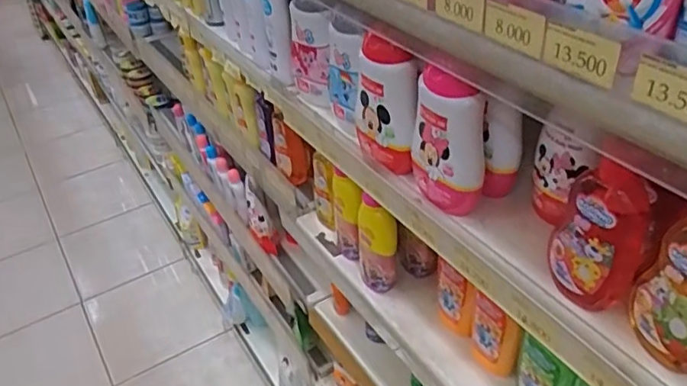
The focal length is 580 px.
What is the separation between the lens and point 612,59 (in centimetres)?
33.3

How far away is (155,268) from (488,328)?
169.2 centimetres

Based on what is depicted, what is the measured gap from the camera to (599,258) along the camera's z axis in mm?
445

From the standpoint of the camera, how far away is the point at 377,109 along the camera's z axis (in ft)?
2.008

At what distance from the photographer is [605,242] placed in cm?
43.7

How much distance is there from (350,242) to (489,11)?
0.467 meters

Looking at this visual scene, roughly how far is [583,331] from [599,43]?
0.758 feet

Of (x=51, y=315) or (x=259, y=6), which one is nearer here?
(x=259, y=6)

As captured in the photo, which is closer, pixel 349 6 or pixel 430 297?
pixel 349 6

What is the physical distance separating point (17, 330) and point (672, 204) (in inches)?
77.52

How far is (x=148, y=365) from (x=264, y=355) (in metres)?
0.401

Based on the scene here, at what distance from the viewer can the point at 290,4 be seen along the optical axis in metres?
0.768

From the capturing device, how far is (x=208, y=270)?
190.4cm

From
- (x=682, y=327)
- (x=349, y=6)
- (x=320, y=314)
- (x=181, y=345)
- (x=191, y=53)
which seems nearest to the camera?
(x=682, y=327)

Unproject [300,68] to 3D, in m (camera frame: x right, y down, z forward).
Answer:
(-0.057, -0.165, 0.769)

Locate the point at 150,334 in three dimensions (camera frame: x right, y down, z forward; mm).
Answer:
(-620, 455, 1870)

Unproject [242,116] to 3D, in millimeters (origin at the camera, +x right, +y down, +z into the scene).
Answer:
(-184, -140, 1058)

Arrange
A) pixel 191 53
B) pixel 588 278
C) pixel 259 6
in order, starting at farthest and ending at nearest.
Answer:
pixel 191 53
pixel 259 6
pixel 588 278

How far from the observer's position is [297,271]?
3.709 ft

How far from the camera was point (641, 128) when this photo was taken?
351 millimetres

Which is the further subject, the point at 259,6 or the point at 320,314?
the point at 320,314

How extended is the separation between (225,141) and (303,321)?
389 millimetres

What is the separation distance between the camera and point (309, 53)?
74.8 centimetres
